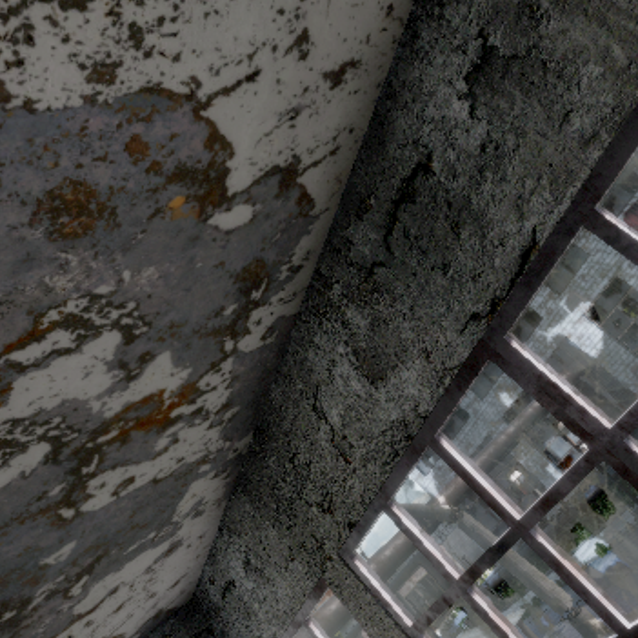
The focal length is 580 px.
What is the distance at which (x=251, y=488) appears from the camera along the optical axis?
8.40 metres

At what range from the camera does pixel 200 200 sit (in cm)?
414

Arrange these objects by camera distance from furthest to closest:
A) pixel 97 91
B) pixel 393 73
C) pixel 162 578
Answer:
pixel 162 578
pixel 393 73
pixel 97 91

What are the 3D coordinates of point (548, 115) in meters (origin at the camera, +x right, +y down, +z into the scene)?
(1.55, -1.38, 3.69)

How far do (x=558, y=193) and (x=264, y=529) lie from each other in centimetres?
655

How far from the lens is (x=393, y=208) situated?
492 centimetres

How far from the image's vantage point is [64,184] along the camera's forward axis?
3.36m

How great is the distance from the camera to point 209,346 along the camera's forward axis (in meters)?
5.59

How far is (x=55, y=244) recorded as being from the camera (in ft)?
11.8

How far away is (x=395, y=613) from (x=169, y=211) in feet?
18.0

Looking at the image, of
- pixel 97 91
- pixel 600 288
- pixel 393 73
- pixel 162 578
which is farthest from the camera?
pixel 600 288

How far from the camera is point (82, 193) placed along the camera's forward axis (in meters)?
3.48

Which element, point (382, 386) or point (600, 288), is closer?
point (382, 386)

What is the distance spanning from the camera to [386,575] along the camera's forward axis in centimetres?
1377

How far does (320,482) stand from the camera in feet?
23.4

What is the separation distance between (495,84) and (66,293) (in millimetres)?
3181

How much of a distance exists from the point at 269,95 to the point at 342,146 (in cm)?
106

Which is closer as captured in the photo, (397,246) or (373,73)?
(373,73)

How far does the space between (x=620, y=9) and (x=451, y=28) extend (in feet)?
3.92

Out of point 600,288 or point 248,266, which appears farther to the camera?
point 600,288

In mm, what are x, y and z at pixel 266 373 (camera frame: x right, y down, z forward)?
(-560, 607, 6870)

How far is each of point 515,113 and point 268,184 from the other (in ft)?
6.24

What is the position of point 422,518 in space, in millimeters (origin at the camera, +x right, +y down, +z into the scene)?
(2727, 5078, 14899)
